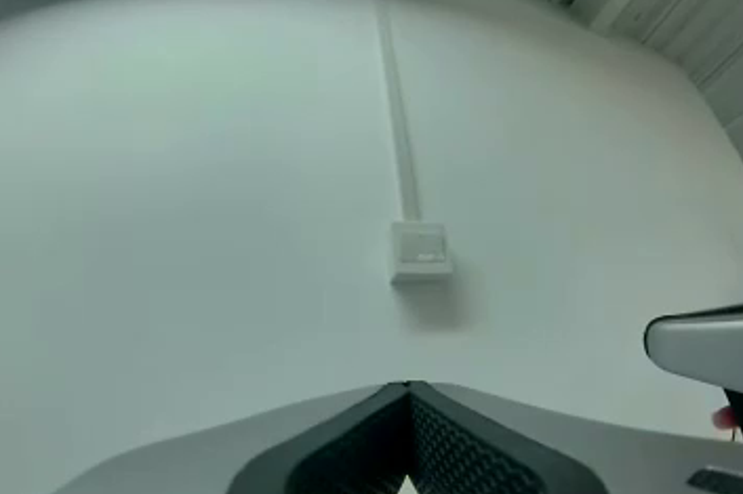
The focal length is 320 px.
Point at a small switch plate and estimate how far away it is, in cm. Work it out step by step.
Pixel: (417, 242)
Edges: (392, 253), (449, 253)
Size in pixels = 449 - 392 = 57 px
Physical size ~ 8.5 cm
Depth = focal length * physical size / size in pixels = 320 * 8.5 / 57 = 47.7 cm
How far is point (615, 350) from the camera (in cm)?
52.2
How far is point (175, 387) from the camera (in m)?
0.34
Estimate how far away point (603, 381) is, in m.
0.49
